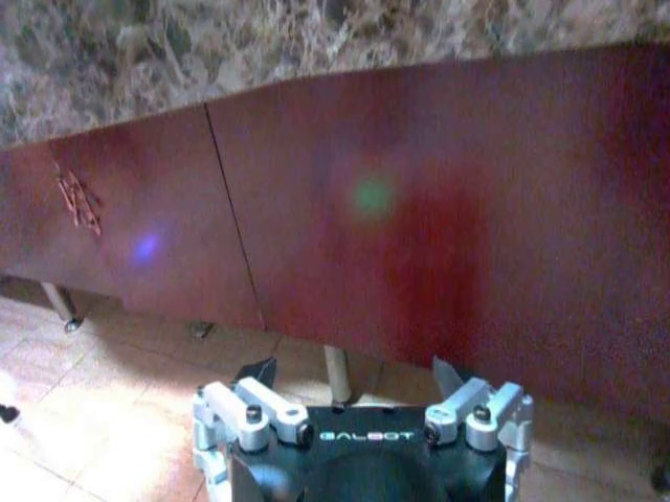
Question: Out of the spot at [651, 32] and the spot at [191, 49], which one is the farther away? Reply in plain English.
Answer: For the spot at [651, 32] versus the spot at [191, 49], the deeper object is the spot at [191, 49].

Question: I want to know how far the spot at [241, 59] is from the spot at [127, 68]. Reply in plain English.
Answer: Measured point to point, the spot at [241, 59] and the spot at [127, 68] are 14.0 cm apart.

Question: how far away is the spot at [391, 31] from the camera in this shot
Reply in plain English.
Answer: The photo places the spot at [391, 31] at a depth of 38.6 cm.

Question: The spot at [127, 68] vs the spot at [579, 29]: is the first one nearer the camera? Write 1 for yes and 0 for no.
Answer: 0

Question: am i right that the spot at [522, 24] is further from camera than the spot at [241, 59]
Write 1 for yes and 0 for no.
Answer: 0

